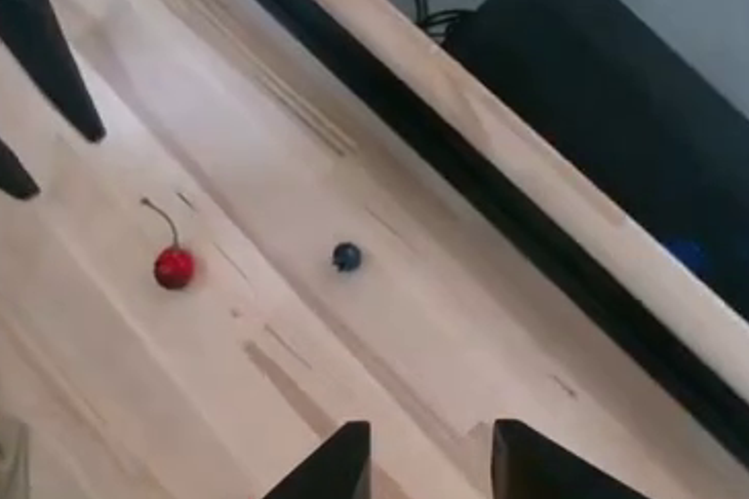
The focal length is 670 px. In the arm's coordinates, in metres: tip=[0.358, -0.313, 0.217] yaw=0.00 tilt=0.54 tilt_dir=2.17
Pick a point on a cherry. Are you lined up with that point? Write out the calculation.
Cherry: pixel (173, 270)
Where the gripper would land: (546, 409)
Offset right in the picture ~ -0.198 m
Offset up in the picture ~ 0.075 m
Picture right, in the arm's axes = (cos(yaw), sin(yaw)) = (cos(0.00), sin(0.00)) = (1.000, 0.000)
Picture up, in the arm's axes = (-sin(yaw), cos(yaw)) = (0.000, 1.000)
Move = offset right * picture right + offset up * picture up = -0.198 * (1.000, 0.000) + 0.075 * (0.000, 1.000) = (-0.198, 0.075) m
New position = tip + move = (0.358, -0.313) + (-0.198, 0.075) = (0.160, -0.238) m
Length of the move = sqrt((-0.198)**2 + 0.075**2) = 0.212 m
Lined up (within 0.02 m)? 0.212 >= 0.02, so no
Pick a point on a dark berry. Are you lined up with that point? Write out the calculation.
Dark berry: pixel (345, 255)
Where the gripper would land: (546, 409)
Offset right in the picture ~ -0.097 m
Offset up in the picture ~ 0.078 m
Picture right, in the arm's axes = (cos(yaw), sin(yaw)) = (cos(0.00), sin(0.00)) = (1.000, 0.000)
Picture up, in the arm's axes = (-sin(yaw), cos(yaw)) = (0.000, 1.000)
Move = offset right * picture right + offset up * picture up = -0.097 * (1.000, 0.000) + 0.078 * (0.000, 1.000) = (-0.097, 0.078) m
New position = tip + move = (0.358, -0.313) + (-0.097, 0.078) = (0.261, -0.235) m
Length of the move = sqrt((-0.097)**2 + 0.078**2) = 0.124 m
Lined up (within 0.02 m)? 0.124 >= 0.02, so no
